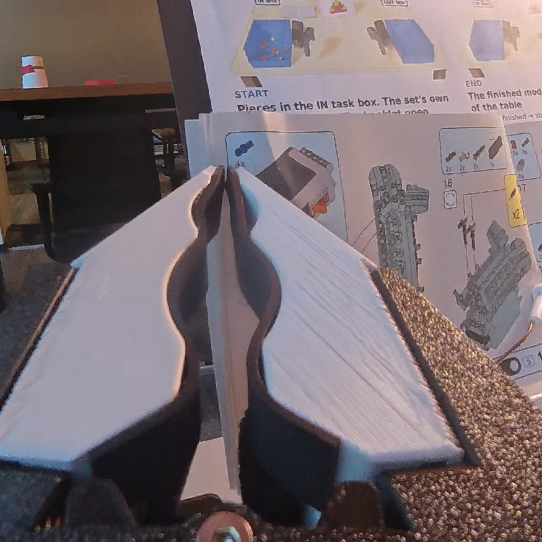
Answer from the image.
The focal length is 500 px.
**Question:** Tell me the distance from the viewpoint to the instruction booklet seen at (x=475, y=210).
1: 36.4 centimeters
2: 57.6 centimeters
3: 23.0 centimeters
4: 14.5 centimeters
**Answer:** 3: 23.0 centimeters

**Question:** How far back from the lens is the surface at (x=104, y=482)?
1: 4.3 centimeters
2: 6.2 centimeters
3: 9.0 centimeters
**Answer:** 2: 6.2 centimeters

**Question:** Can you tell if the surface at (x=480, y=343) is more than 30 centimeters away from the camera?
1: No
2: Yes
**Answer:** 1: No

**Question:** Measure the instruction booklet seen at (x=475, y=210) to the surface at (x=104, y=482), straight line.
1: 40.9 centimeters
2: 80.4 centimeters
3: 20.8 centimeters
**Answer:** 3: 20.8 centimeters

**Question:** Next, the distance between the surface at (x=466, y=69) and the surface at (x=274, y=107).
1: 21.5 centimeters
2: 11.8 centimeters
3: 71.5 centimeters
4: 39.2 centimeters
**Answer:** 2: 11.8 centimeters

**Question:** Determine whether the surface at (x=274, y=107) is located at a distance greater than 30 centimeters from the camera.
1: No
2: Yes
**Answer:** 1: No

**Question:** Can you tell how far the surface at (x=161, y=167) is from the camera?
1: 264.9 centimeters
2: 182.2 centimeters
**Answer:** 1: 264.9 centimeters

